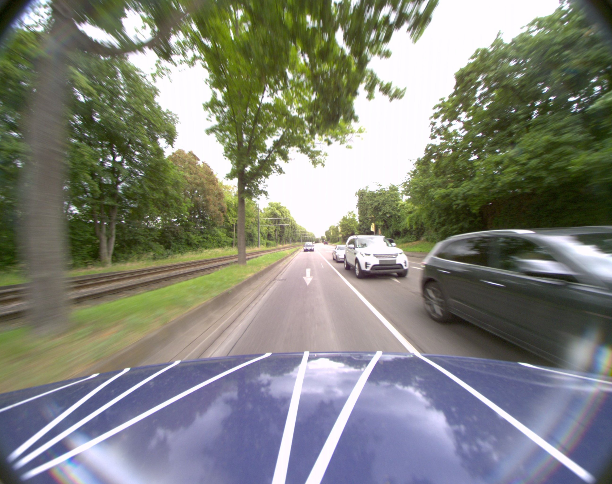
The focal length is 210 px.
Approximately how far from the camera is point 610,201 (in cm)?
1004

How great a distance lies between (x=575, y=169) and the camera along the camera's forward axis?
8241 mm

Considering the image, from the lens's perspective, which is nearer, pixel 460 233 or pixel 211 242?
pixel 460 233

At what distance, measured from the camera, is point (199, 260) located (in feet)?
70.8

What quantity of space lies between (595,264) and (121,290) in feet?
40.9

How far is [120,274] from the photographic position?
12.6 meters

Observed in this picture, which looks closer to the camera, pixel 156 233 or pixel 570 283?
pixel 570 283

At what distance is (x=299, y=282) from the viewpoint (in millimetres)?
9014

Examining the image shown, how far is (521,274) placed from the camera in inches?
111

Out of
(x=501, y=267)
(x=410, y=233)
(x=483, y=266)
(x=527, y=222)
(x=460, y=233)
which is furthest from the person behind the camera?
(x=410, y=233)

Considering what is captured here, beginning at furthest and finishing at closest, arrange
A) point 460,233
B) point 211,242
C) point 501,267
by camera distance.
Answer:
point 211,242
point 460,233
point 501,267

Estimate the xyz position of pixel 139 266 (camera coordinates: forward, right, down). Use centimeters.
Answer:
(1615, -1263, 167)

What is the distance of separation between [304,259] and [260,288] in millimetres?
13396

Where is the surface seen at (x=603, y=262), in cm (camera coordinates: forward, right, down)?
(253, 348, 22)

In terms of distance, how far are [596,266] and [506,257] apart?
87 centimetres

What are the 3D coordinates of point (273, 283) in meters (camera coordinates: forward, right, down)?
(9.11, -1.45, 1.65)

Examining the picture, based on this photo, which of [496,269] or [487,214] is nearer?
[496,269]

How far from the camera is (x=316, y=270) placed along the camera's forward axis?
495 inches

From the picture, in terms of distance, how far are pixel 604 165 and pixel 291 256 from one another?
20.3 metres

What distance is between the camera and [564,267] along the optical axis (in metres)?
2.13

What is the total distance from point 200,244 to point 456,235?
29.5 m

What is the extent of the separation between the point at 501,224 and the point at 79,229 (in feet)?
101

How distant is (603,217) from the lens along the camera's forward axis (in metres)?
11.8
